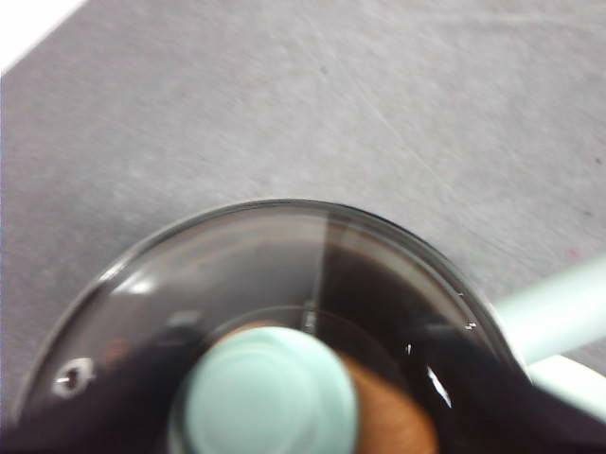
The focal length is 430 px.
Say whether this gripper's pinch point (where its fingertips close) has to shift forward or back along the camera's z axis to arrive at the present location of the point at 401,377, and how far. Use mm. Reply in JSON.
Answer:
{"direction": "forward", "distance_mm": 22}

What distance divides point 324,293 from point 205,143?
0.233m

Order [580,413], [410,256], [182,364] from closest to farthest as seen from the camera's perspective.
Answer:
[580,413] → [182,364] → [410,256]

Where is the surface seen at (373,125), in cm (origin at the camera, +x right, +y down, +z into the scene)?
(5.4, -8.7, 36.4)

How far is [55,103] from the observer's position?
389mm

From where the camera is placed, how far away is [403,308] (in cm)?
15.5

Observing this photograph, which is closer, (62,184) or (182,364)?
(182,364)

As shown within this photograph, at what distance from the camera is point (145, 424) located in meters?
0.090

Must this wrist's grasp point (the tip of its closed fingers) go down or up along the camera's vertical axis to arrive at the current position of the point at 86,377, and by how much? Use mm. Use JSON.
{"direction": "down", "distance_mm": 18}

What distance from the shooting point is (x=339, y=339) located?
16.3 centimetres

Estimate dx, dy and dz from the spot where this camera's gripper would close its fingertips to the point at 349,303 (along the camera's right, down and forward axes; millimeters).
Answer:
(15, 0, 46)

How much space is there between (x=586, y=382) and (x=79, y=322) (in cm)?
23.1

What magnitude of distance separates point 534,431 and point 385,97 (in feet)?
1.127

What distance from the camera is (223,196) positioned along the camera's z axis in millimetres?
337

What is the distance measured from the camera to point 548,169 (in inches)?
13.29

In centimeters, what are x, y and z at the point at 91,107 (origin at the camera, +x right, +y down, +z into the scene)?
(-19.4, -10.7, 38.4)

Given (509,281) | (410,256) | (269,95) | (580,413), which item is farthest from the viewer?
(269,95)

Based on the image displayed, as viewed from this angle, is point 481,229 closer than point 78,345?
No

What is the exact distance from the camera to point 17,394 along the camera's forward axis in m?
0.274

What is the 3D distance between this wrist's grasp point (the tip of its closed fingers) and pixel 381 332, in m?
0.046

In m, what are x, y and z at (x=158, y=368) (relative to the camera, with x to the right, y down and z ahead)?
(-0.033, 0.031, 0.094)

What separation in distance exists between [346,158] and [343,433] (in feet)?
0.879

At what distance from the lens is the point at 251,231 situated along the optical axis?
17.2cm

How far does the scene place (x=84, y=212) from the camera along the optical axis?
33.4 centimetres

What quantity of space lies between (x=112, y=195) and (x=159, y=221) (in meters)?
0.048

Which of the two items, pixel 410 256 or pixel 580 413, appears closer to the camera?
pixel 580 413

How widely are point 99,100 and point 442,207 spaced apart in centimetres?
31.1
